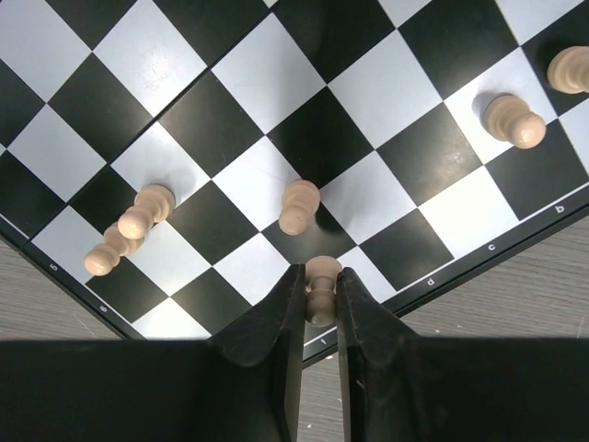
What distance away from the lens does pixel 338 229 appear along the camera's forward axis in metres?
0.18

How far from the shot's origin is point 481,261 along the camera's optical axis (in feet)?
0.57

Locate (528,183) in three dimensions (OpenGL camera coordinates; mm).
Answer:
(96, 15, -155)

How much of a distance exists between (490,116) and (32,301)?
261 millimetres

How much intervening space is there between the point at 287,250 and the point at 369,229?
0.04 meters

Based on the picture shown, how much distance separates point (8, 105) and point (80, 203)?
4.7cm

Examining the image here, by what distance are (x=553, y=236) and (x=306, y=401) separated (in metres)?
0.17

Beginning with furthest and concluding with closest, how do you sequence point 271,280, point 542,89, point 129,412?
1. point 271,280
2. point 542,89
3. point 129,412

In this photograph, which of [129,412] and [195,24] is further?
[195,24]

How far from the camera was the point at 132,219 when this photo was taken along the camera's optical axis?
159 mm

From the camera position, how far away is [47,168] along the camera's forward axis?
18.3 cm

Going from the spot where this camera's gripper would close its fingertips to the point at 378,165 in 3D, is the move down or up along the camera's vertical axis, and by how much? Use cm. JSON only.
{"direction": "up", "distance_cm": 4.3}

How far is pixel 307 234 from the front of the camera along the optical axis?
17.9 centimetres

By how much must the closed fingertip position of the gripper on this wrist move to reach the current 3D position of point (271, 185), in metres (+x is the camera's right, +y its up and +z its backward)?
(-0.019, 0.035, -0.022)

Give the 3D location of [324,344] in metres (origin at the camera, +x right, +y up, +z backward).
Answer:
(0.016, -0.065, -0.207)

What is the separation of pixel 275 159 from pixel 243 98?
2.7cm

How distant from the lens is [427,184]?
0.531 ft

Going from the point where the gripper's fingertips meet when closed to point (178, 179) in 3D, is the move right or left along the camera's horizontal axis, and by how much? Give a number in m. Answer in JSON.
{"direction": "left", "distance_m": 0.059}

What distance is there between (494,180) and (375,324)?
103mm

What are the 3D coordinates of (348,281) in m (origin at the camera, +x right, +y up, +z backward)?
(0.017, -0.018, -0.120)

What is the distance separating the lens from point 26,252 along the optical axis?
20.7cm

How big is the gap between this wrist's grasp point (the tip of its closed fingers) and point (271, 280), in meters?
0.05

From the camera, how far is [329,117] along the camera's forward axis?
0.15m

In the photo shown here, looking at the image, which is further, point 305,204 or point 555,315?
point 555,315

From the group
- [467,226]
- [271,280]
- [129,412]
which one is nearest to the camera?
[129,412]

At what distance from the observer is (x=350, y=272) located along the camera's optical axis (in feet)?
0.43
